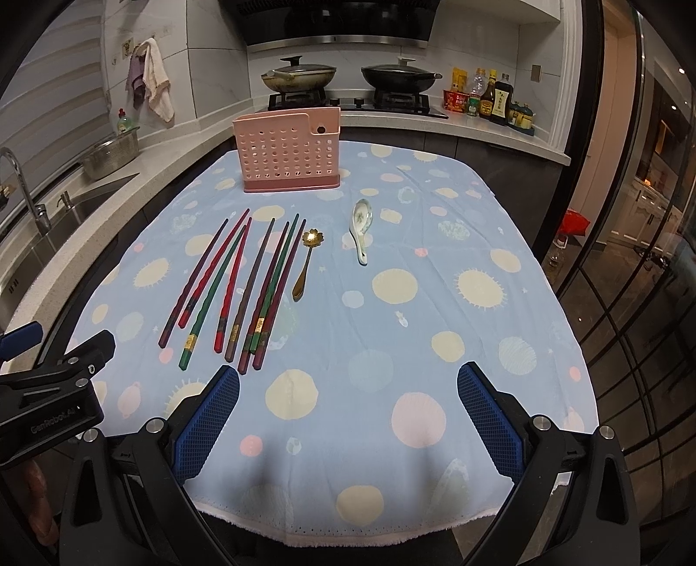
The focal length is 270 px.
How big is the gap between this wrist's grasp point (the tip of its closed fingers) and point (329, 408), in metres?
0.095

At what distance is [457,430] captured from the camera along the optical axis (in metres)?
0.187

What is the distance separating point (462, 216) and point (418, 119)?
21.67 inches

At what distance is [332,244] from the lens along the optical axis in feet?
1.142

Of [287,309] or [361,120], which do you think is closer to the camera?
[287,309]

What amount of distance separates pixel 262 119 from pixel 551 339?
52.0 centimetres

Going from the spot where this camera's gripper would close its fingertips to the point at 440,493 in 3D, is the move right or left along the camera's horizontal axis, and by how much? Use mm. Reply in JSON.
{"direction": "right", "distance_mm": 66}

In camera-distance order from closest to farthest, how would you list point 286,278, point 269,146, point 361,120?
point 286,278
point 269,146
point 361,120

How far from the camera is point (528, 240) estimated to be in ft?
3.487

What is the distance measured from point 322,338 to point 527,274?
29.4 centimetres

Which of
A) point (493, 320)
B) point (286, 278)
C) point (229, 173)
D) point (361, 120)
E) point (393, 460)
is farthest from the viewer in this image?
point (361, 120)

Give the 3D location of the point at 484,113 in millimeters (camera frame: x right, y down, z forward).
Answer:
(647, -858, 961)

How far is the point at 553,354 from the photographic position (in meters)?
0.232

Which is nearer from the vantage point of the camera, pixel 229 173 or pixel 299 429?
pixel 299 429

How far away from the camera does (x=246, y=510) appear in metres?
0.139

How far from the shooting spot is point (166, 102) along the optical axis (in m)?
0.629

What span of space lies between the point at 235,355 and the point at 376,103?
108.1cm

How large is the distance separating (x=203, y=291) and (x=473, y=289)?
322mm

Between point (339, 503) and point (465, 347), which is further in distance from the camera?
point (465, 347)

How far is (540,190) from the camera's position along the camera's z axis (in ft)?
2.835

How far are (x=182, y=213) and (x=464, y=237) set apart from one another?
479 mm

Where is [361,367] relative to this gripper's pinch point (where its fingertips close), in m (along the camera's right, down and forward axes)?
(0.009, 0.029, 0.101)

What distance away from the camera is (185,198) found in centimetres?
46.0

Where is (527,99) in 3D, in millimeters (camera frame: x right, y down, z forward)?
(905, -986, 879)

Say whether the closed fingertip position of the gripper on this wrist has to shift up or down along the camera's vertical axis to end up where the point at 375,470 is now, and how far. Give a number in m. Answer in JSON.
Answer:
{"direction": "down", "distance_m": 0.095}

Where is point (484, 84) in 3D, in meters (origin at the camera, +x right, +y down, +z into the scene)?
(0.675, -1.041, 0.916)

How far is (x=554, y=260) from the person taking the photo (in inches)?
46.96
